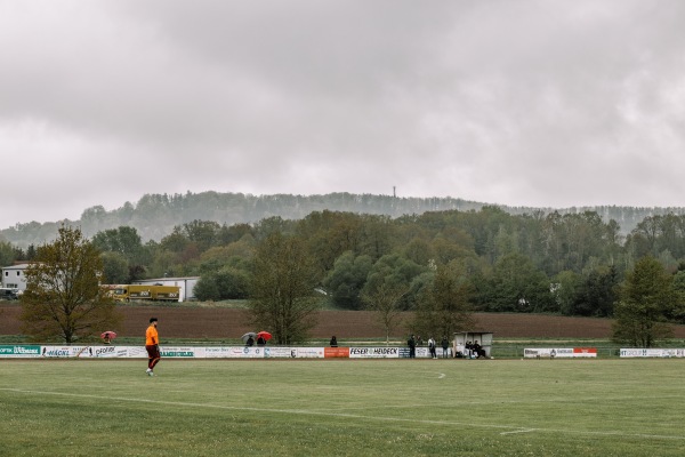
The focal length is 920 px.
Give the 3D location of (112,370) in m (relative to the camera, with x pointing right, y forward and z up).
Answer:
(-10.63, 42.59, -6.57)

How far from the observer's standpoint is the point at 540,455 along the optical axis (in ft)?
52.9

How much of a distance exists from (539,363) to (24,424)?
50.7 meters

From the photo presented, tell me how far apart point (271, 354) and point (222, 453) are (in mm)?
62478

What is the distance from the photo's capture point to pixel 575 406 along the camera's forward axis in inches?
1027

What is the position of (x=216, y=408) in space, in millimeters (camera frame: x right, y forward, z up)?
(-3175, 23188, -4525)

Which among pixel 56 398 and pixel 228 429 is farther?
pixel 56 398

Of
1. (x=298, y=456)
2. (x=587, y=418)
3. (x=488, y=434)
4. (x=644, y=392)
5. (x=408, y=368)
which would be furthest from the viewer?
(x=408, y=368)

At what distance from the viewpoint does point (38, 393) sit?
26906 mm

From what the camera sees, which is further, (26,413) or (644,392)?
(644,392)

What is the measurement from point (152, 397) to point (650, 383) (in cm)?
2244

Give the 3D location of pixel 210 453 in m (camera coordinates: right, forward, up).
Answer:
(-2.30, 16.06, -3.91)

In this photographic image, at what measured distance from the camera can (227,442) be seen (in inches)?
678

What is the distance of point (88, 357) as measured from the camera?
71062mm

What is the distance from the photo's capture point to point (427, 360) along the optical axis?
73.7m

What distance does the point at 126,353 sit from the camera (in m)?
72.6

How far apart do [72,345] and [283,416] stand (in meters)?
53.8

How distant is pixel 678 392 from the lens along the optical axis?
32.8 meters

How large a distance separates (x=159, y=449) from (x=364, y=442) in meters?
3.80

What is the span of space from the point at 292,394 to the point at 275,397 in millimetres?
1204

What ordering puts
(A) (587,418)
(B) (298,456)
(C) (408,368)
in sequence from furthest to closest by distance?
(C) (408,368), (A) (587,418), (B) (298,456)

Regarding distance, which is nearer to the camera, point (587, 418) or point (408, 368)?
point (587, 418)

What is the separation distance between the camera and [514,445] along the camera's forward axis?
17.3m
